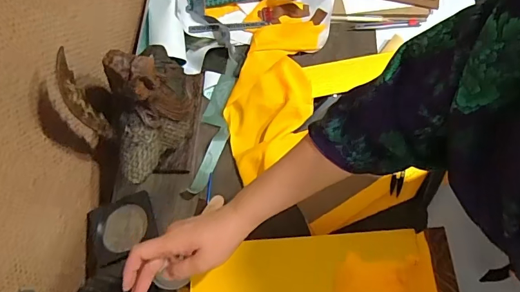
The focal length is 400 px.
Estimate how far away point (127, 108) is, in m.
0.530
